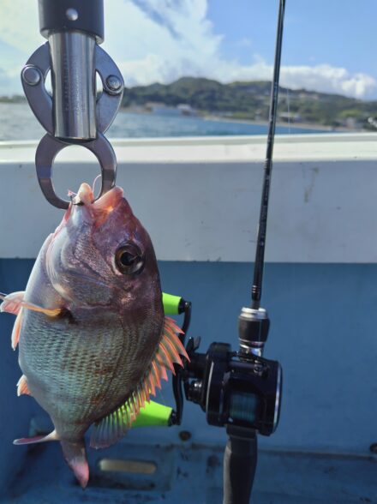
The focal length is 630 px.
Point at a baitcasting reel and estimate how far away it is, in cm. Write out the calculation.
Position in the image: (230, 376)
Edges: (165, 294), (266, 435)
Span in the image = √((266 − 165)² + (435 − 294)²) = 173 px
Real span ≈ 11.3 cm
Distance from the camera = focal length × real span ÷ span in the image = 630 × 11.3 ÷ 173 = 41.2 cm
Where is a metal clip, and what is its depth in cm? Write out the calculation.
Position in the image: (71, 106)
Edges: (66, 207), (68, 34)
Span in the image = √((68 − 66)² + (207 − 34)²) = 173 px
Real span ≈ 9.1 cm
Distance from the camera = focal length × real span ÷ span in the image = 630 × 9.1 ÷ 173 = 33.1 cm
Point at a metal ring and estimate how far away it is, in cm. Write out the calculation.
Position in the image: (56, 147)
Edges: (37, 170), (116, 159)
Span in the image = √((116 − 37)² + (170 − 159)²) = 80 px
Real span ≈ 4.3 cm
Distance from the camera = focal length × real span ÷ span in the image = 630 × 4.3 ÷ 80 = 33.9 cm
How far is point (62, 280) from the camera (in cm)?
36.2
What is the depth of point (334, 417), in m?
0.612
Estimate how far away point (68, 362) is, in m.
0.369
